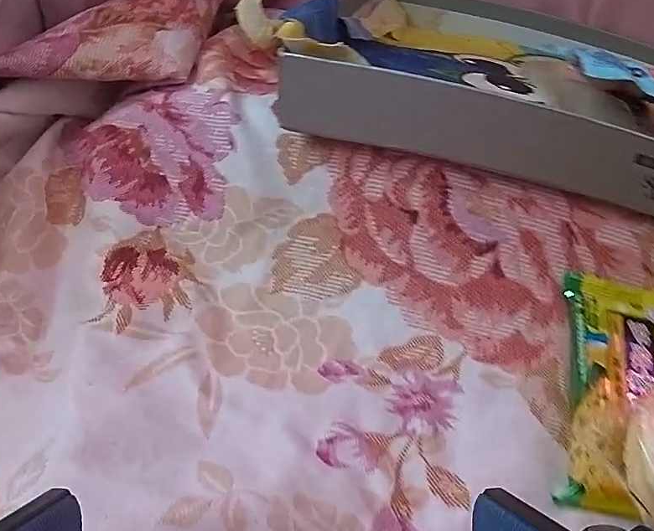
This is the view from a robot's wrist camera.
Query: Less than 0.2 metres between the lens and the shallow grey tray @ column 480, row 126? (Y/N)
Result: N
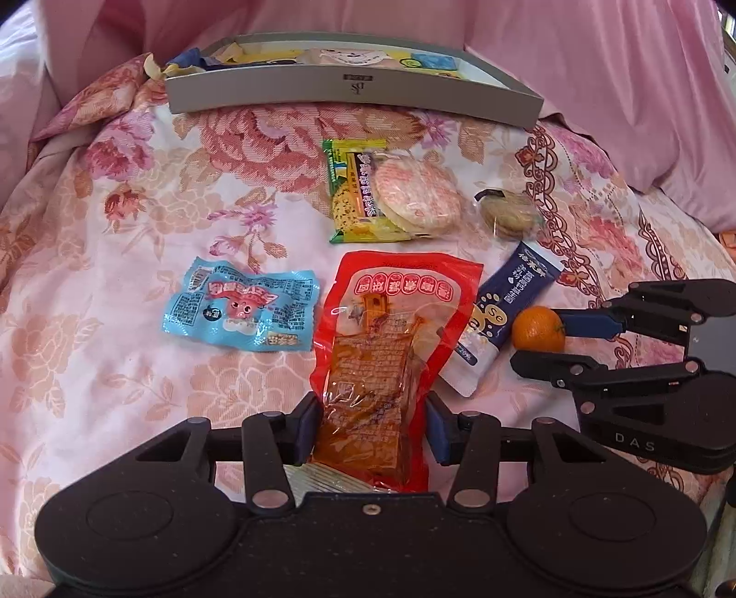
Query: Less than 0.1 metres between the lens and the bed @ column 115, row 276? (Y/N)
Result: N
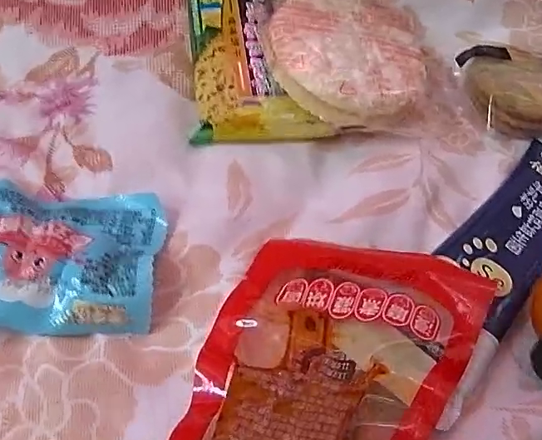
Query: Less than 0.13 metres between the lens and pixel column 387, row 43? (Y/N)
Result: N
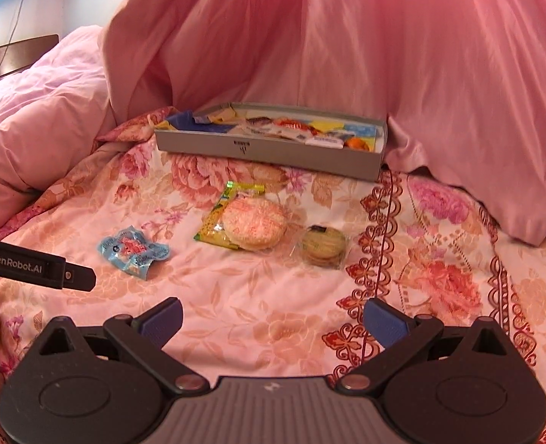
Query: Less than 0.6 metres between the lens and the blue packet @ column 133, row 251? (Y/N)
Result: Y
